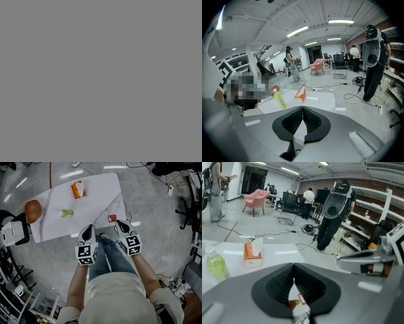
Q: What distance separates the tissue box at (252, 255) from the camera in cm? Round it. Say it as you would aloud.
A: Thirty-two centimetres
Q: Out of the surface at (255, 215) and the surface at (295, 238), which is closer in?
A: The surface at (295, 238)
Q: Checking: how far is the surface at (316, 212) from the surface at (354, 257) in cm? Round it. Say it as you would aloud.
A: Four hundred nine centimetres
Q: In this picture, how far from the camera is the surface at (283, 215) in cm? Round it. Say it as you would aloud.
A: Two hundred seventy-eight centimetres
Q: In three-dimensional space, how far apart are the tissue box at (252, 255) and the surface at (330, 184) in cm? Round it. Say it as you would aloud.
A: Four hundred forty centimetres
